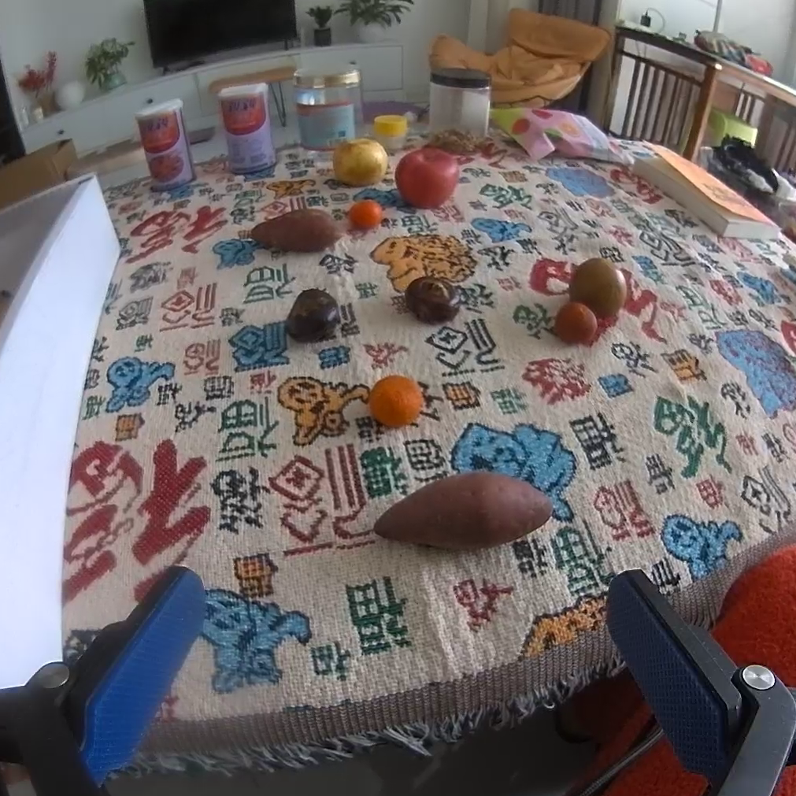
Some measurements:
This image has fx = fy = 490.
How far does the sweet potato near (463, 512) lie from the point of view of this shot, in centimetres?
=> It's about 22.8 cm away.
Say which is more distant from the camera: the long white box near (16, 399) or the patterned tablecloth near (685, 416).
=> The patterned tablecloth is deeper.
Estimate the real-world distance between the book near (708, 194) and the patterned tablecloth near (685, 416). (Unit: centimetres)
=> Estimated: 41.5 cm.
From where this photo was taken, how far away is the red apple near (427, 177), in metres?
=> Approximately 0.446 m.
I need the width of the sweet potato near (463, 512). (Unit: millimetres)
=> I'd say 38 mm.
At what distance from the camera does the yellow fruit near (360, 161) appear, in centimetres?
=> Approximately 48.5 cm.
